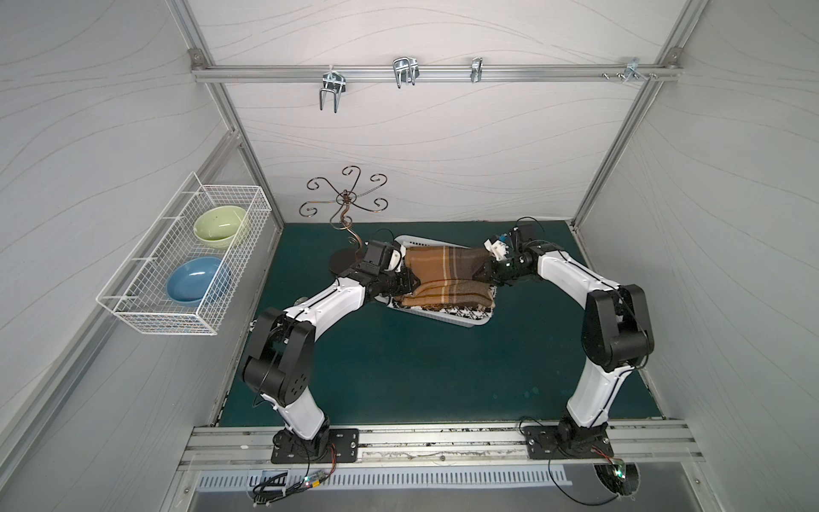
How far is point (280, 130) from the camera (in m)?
0.96
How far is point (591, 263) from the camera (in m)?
1.17
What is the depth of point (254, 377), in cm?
47.0
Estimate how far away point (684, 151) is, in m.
0.79
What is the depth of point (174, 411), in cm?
71.5
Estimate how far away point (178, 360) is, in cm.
72.5
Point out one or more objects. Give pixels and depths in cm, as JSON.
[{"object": "blue ceramic bowl", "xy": [199, 281], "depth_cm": 67.7}, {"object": "aluminium base rail", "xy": [504, 446], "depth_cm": 76.4}, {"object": "double metal hook", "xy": [334, 82], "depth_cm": 79.2}, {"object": "aluminium top rail", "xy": [665, 73], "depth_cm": 79.6}, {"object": "small metal hook", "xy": [476, 75], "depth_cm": 78.9}, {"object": "right metal hook", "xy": [634, 71], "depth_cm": 77.4}]
